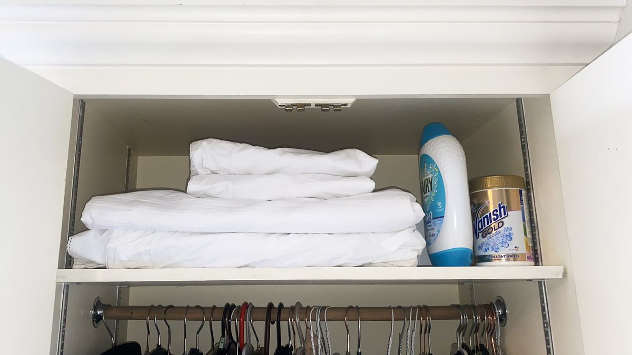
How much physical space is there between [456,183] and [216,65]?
433mm

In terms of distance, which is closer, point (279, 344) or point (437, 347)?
point (279, 344)

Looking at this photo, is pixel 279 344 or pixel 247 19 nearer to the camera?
pixel 247 19

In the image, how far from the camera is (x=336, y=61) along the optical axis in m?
0.70

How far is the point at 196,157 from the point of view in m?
0.78

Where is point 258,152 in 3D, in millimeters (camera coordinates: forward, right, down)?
(783, -96, -43)

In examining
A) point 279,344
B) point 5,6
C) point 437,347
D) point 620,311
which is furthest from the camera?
point 437,347

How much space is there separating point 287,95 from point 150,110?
29 centimetres

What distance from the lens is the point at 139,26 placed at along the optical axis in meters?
0.66

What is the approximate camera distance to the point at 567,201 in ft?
2.19

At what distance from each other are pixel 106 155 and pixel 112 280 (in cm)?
36

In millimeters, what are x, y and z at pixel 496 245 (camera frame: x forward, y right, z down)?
(753, 292, 110)

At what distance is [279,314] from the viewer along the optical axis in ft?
2.62

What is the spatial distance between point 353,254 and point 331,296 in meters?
0.42

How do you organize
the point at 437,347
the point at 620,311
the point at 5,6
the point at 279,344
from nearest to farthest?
the point at 620,311 → the point at 5,6 → the point at 279,344 → the point at 437,347

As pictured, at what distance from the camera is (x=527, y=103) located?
0.80 meters

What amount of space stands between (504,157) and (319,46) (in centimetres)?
45

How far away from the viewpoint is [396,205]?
28.2 inches

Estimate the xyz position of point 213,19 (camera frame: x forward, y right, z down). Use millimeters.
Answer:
(660, -145, -225)

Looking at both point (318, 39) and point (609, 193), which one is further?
point (318, 39)

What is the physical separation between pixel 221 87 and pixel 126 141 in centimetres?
45

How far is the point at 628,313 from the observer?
53 centimetres

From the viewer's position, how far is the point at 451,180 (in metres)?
0.78
